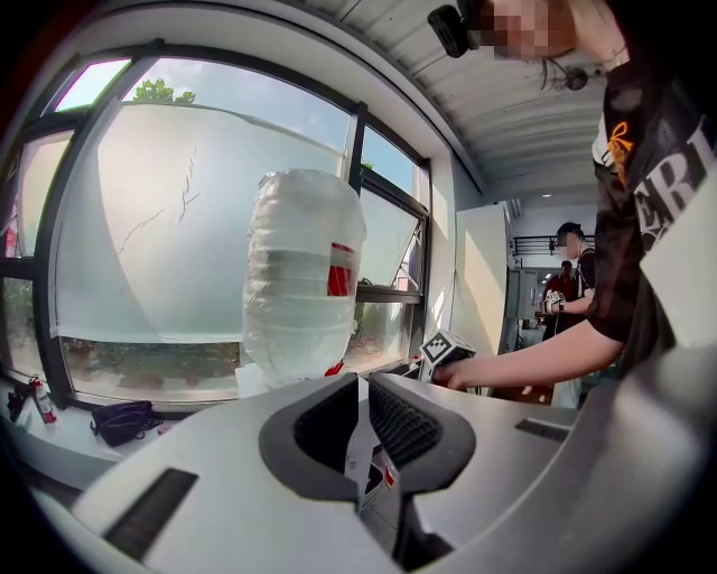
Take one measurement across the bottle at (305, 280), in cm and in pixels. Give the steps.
Physical span ≈ 22.5 cm
Edge pixels: (245, 274), (355, 285)
Span in the image = √((355 − 245)² + (285 − 274)²) = 111 px
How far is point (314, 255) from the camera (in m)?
0.290
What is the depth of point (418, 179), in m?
1.614
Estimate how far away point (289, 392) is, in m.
0.077
